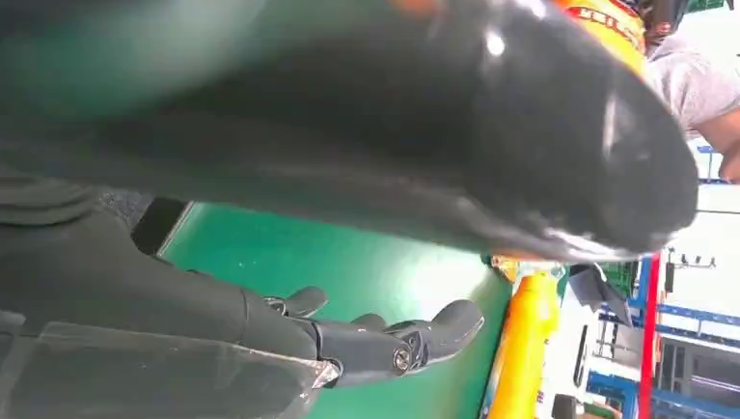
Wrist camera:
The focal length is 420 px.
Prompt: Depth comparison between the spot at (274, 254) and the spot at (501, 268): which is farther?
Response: spot at (501, 268)

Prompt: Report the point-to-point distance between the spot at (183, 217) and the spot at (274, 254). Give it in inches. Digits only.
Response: 2.4

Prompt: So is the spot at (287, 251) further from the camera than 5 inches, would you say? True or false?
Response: True.

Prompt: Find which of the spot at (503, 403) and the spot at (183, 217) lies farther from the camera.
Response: spot at (503, 403)

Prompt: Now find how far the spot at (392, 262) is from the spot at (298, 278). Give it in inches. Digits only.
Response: 4.2

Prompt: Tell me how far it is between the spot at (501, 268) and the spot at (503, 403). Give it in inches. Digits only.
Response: 6.4

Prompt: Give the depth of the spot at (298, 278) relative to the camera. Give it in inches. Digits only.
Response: 10.5

